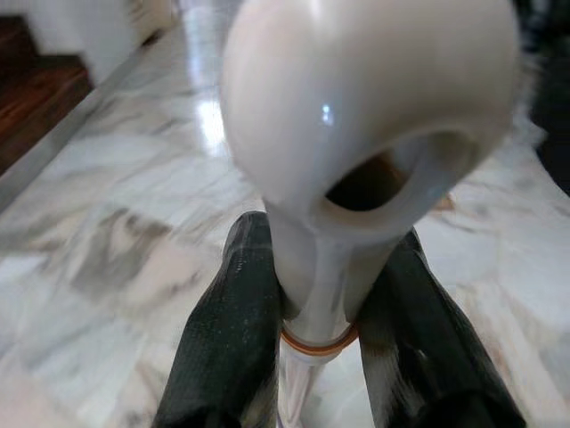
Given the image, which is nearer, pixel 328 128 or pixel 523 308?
pixel 328 128

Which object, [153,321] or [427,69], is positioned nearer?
[427,69]

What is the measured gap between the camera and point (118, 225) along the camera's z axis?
3.757 ft

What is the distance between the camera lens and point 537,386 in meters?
0.773

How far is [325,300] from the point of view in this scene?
70mm

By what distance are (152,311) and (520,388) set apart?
858 mm

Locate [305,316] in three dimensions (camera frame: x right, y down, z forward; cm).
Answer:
(0.4, 2.2, 7.6)

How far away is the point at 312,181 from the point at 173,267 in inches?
40.14

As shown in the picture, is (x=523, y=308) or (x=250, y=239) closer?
(x=250, y=239)

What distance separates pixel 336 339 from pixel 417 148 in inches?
2.18

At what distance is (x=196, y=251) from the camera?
1052mm

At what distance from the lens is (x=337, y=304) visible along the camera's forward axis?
72 mm

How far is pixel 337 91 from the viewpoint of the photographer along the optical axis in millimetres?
45

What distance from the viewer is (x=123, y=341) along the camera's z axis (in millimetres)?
867

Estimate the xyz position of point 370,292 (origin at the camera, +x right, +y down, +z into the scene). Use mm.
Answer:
(16, 15, 70)

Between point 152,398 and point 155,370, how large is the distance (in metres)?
0.057

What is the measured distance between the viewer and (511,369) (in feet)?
2.610

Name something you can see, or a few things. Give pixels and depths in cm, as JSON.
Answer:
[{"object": "handle", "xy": [356, 116], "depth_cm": 4.7}]
